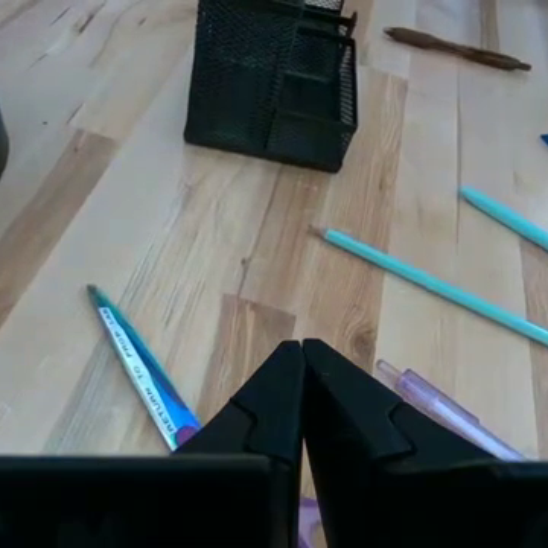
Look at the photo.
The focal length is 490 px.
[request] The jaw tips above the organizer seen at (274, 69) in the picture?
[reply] No.
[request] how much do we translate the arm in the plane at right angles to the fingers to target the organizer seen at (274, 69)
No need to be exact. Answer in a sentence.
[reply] The horizontal and vertical correction to target the organizer seen at (274, 69) is 2 millimeters left and 72 millimeters up.
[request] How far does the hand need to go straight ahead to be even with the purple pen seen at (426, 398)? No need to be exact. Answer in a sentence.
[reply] The approach-axis offset between the TCP and the purple pen seen at (426, 398) is 110 millimeters.
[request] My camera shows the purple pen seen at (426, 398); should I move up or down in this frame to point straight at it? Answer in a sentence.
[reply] Pointing the TCP at the purple pen seen at (426, 398) means moving it in the image down.
